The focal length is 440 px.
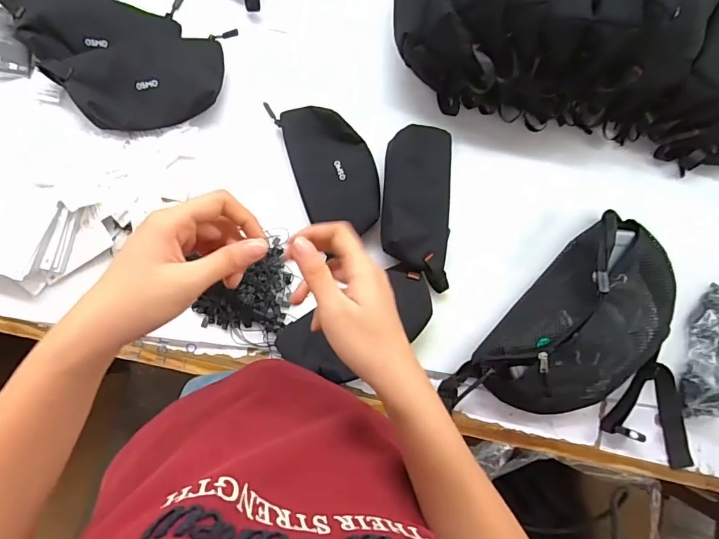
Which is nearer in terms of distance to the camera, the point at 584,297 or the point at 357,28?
the point at 584,297

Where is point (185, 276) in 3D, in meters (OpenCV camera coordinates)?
(-0.106, 0.004, 0.266)

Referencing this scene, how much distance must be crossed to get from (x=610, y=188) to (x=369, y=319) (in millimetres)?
464

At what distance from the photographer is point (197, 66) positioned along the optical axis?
56.2cm

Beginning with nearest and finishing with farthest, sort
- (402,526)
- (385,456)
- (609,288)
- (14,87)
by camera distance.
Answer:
(402,526) → (385,456) → (609,288) → (14,87)

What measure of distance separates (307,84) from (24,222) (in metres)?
0.383

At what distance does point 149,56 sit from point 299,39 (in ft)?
0.650

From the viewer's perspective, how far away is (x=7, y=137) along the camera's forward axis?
0.545 metres

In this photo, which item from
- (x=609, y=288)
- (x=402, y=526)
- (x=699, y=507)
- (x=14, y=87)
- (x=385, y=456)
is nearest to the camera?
(x=402, y=526)

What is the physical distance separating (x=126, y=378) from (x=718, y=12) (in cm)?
139.6

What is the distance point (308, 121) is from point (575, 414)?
49.9 cm

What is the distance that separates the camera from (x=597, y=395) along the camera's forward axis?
20.28 inches

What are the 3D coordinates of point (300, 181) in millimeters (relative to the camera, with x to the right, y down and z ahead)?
(-76, -113, 558)

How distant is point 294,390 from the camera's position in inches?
14.95

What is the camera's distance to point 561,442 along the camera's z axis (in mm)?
545

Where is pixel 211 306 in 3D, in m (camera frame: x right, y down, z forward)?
(-0.175, 0.043, 0.514)

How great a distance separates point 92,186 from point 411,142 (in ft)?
1.281

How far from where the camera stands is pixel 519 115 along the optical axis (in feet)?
1.953

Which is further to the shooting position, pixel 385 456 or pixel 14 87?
pixel 14 87

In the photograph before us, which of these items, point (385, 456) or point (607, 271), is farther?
point (607, 271)

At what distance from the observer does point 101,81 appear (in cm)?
52.7

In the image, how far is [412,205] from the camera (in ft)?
1.699

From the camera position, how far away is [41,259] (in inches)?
19.56
